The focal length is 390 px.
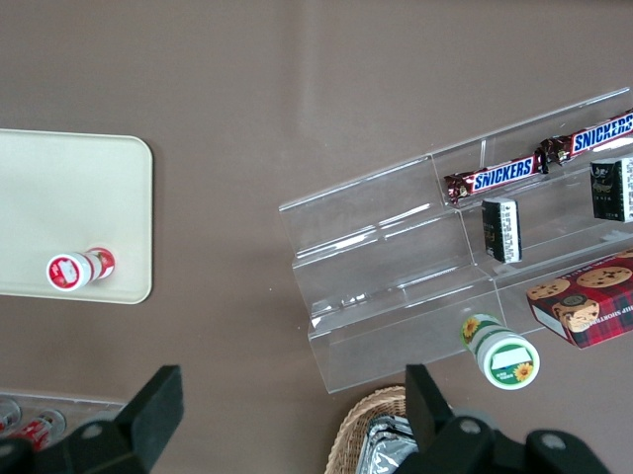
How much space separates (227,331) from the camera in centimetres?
61.2

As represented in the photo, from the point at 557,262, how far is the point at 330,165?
328mm

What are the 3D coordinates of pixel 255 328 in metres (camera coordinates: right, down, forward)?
(-0.104, 0.147, 0.609)

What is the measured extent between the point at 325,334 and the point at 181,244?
10.14 inches

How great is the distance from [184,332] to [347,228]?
304 millimetres

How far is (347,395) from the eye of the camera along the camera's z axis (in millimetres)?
616

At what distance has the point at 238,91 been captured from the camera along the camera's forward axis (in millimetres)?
558

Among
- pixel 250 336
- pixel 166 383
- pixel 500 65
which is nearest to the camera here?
pixel 166 383

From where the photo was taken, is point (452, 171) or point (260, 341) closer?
point (452, 171)

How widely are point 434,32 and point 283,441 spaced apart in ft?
2.14

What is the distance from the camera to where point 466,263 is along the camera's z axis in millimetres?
573

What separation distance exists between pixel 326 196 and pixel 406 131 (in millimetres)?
145

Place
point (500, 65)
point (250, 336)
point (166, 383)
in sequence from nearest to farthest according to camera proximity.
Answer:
point (166, 383) → point (500, 65) → point (250, 336)

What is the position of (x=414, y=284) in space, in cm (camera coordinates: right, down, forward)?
(13.6, 7.5, 57.9)

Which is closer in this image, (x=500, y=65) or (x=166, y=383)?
(x=166, y=383)

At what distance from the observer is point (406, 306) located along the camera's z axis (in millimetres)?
530

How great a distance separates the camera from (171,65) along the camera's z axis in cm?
56.0

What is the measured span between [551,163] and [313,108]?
32.0 cm

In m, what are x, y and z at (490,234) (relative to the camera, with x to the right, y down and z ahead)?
(0.205, 0.001, 0.482)

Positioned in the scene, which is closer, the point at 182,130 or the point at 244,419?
the point at 182,130

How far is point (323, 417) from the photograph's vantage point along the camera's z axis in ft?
2.04

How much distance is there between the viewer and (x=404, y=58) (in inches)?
21.30

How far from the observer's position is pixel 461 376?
0.60 m
